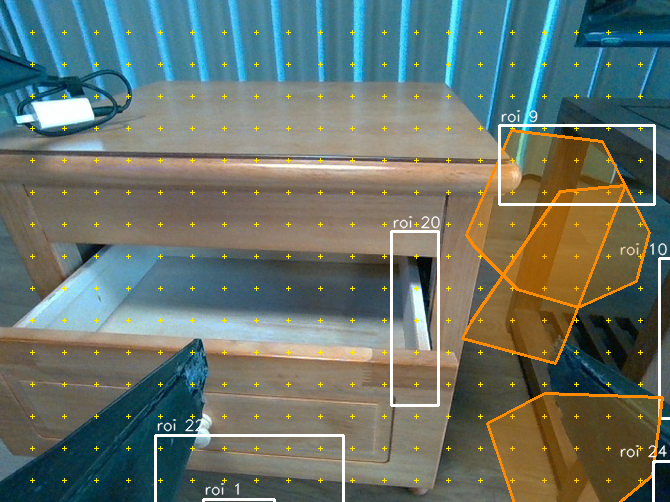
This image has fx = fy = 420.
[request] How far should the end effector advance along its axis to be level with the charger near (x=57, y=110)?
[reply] 31.5 cm.
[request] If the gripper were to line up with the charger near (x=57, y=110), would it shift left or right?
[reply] Left.
